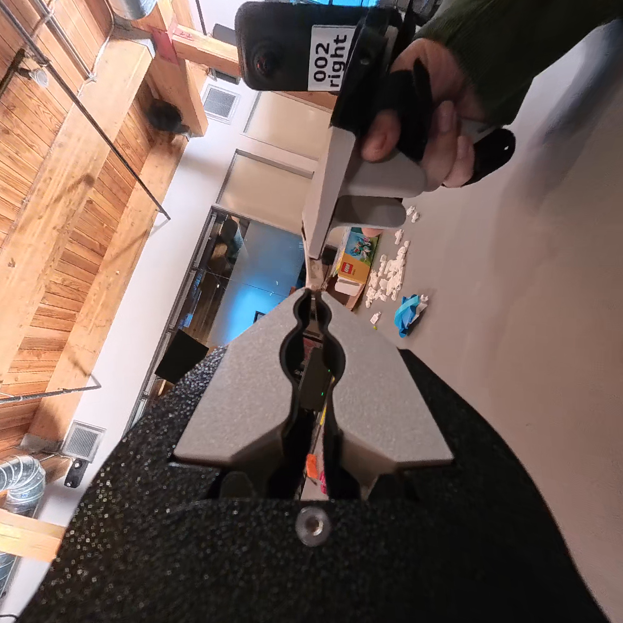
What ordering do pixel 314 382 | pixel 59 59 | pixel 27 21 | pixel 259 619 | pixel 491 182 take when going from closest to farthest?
1. pixel 259 619
2. pixel 491 182
3. pixel 314 382
4. pixel 27 21
5. pixel 59 59

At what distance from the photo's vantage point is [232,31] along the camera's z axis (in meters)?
4.169

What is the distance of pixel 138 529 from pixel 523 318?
17.7 centimetres

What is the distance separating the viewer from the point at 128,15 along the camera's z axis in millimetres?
2325

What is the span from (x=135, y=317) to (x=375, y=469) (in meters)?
4.493

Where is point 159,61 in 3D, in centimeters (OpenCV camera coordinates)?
(-172.5, -281.1, 341.6)

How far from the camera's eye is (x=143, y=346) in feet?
12.620

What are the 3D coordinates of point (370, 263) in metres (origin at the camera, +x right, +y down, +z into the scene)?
(0.118, -0.093, 0.589)

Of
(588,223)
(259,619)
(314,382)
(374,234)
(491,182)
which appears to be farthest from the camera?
(314,382)

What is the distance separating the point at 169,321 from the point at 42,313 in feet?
4.181

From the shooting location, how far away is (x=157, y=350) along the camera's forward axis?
152.57 inches

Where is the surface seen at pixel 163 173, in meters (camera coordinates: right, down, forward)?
(-2.070, -1.917, 4.159)

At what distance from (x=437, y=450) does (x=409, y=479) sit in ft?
0.035

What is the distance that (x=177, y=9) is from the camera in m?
3.831

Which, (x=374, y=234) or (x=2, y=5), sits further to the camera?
(x=2, y=5)

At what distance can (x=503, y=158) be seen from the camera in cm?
19.0

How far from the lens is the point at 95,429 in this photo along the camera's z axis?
11.782 ft

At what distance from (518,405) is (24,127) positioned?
3.799 m

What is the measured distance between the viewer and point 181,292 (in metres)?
4.076

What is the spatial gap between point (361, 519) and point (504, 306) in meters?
0.163

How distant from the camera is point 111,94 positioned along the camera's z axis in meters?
2.967

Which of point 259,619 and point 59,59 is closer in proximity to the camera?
point 259,619

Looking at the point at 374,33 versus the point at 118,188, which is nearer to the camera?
the point at 374,33
